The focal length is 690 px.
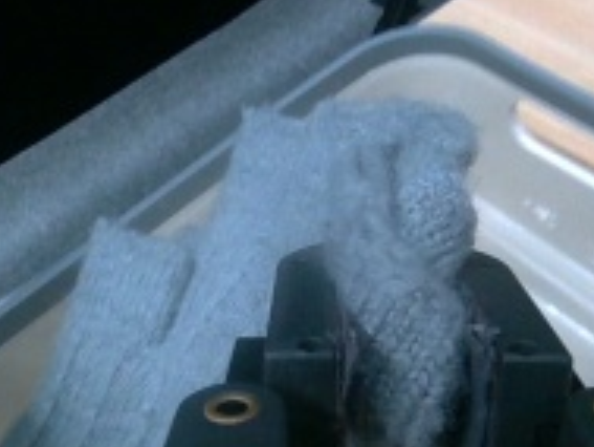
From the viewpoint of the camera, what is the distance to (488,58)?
25.3 centimetres

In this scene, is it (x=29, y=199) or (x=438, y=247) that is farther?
(x=29, y=199)

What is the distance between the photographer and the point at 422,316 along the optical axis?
0.272 feet

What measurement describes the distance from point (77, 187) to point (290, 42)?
496 mm

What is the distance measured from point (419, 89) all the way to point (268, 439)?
24.1 centimetres

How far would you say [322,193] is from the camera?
0.355 feet

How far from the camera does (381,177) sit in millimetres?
105

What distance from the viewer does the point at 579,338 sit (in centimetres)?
26.7

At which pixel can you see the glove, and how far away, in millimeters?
[394, 193], 104 millimeters

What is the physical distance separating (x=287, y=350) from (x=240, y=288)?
0.039m

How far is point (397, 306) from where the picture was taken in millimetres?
84

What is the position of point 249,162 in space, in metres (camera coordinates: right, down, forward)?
(-0.008, -0.011, 0.123)

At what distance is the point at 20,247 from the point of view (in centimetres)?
118.4

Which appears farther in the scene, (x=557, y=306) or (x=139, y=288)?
(x=557, y=306)

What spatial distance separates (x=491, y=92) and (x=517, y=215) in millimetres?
64

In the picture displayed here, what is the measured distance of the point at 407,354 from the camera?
80 millimetres

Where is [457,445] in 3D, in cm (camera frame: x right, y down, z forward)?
(1.9, 2.6, 7.8)

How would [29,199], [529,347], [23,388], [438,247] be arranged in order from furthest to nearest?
1. [29,199]
2. [23,388]
3. [438,247]
4. [529,347]
